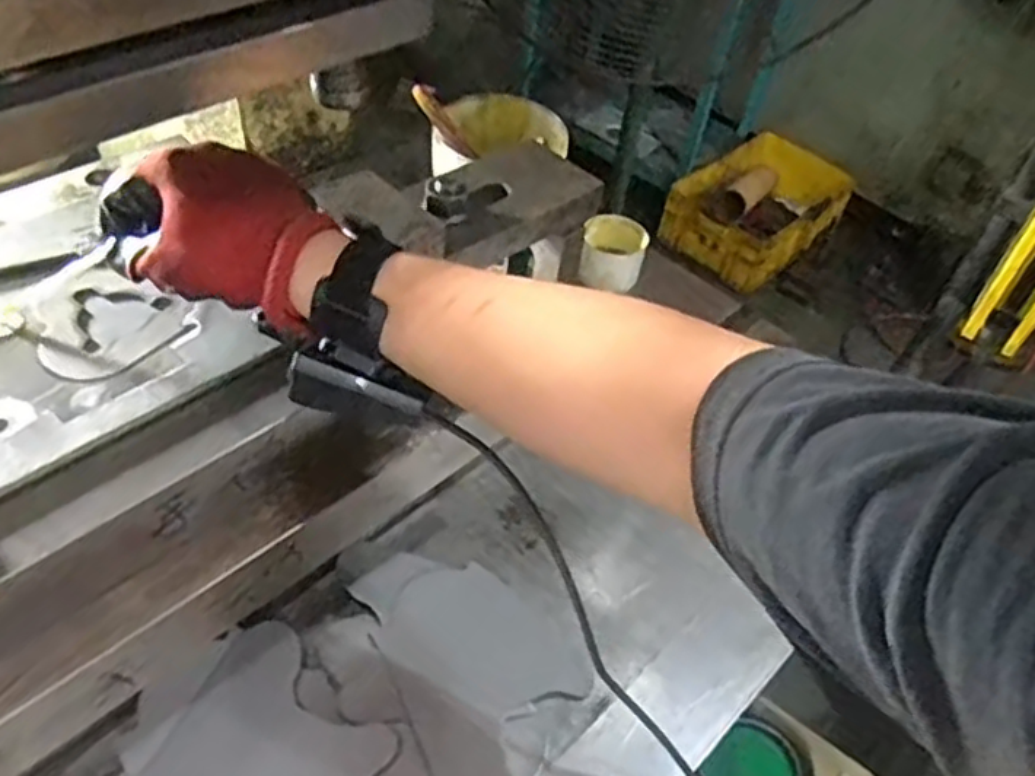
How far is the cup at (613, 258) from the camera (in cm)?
86.8
